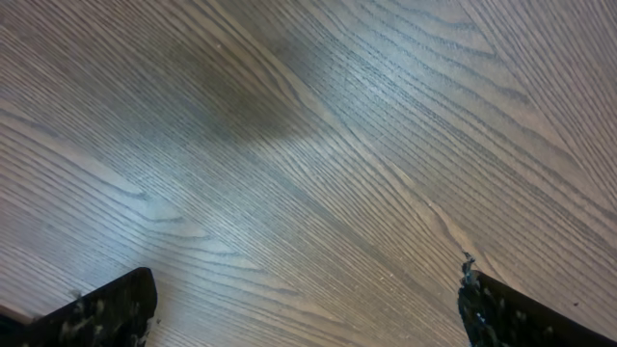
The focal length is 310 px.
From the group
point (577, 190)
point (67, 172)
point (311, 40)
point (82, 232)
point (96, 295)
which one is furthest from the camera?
point (577, 190)

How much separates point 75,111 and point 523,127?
0.377m

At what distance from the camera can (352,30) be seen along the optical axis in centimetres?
23.7

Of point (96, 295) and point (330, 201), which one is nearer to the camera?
point (96, 295)

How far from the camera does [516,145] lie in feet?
0.936

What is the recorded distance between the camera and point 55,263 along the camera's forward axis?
0.292 meters

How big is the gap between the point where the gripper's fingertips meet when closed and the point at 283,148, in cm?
18.3

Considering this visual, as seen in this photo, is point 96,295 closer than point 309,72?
Yes

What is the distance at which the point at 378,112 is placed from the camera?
26.3 centimetres

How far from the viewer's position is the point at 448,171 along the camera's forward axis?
0.950ft

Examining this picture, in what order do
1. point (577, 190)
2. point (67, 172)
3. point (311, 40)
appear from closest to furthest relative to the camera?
point (311, 40) < point (67, 172) < point (577, 190)

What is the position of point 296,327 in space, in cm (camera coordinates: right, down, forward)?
(-1.6, 17.2, 34.9)

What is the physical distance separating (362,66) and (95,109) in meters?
0.212

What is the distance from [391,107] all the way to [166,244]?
240 mm

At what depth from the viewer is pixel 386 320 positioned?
0.357 m

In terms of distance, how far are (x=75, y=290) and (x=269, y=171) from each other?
0.231 meters

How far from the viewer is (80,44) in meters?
0.225

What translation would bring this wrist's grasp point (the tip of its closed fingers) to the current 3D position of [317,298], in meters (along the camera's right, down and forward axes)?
(0.009, 0.100, 0.240)

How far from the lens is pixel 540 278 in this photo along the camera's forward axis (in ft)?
1.152

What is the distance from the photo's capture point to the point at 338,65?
0.806 feet

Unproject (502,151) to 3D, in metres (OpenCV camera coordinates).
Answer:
(0.177, -0.020, 0.287)

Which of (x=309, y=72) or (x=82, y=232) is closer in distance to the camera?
(x=309, y=72)

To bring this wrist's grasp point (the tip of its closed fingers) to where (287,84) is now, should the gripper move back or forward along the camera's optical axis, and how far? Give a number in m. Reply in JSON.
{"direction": "forward", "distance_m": 0.153}

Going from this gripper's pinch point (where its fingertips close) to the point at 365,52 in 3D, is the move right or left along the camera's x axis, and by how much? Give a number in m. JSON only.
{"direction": "right", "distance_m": 0.044}

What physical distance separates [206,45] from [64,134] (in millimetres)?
137

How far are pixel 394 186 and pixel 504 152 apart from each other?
0.348ft

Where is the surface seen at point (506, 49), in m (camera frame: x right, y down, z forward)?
(0.160, -0.101, 0.252)
